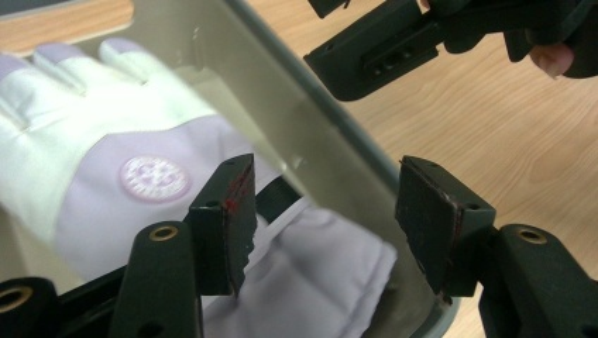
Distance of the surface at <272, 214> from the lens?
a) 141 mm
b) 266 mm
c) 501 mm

a) 141 mm

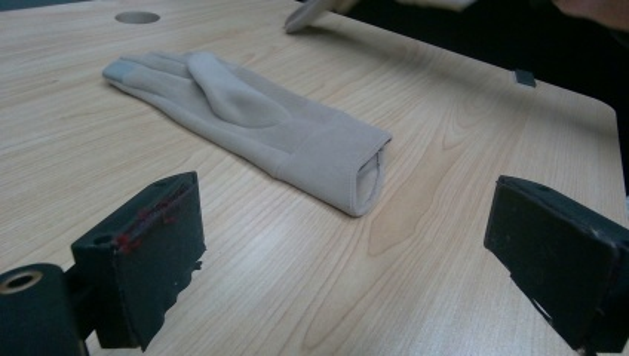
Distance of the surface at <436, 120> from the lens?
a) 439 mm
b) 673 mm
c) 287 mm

c) 287 mm

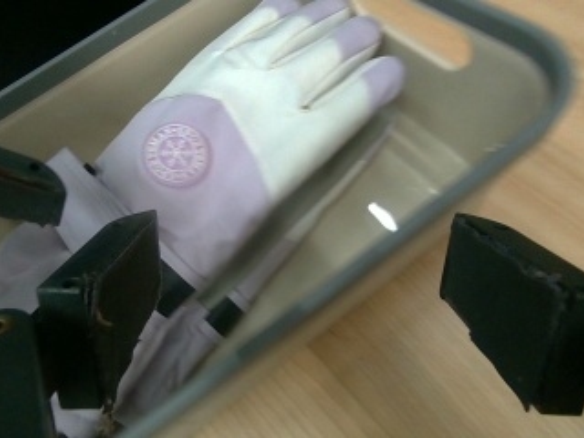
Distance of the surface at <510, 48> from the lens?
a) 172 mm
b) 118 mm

a) 172 mm

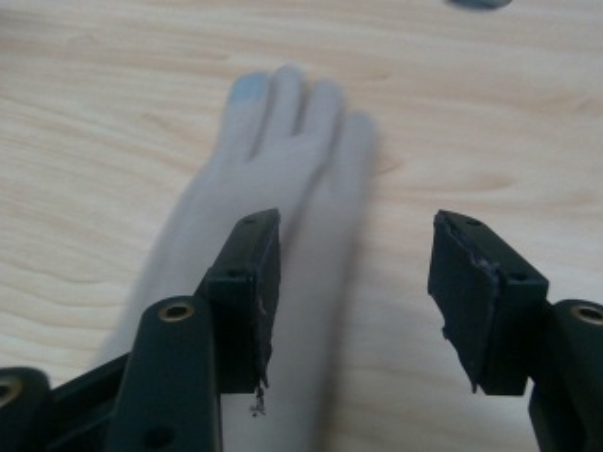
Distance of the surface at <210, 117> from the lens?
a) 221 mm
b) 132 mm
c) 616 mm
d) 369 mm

a) 221 mm

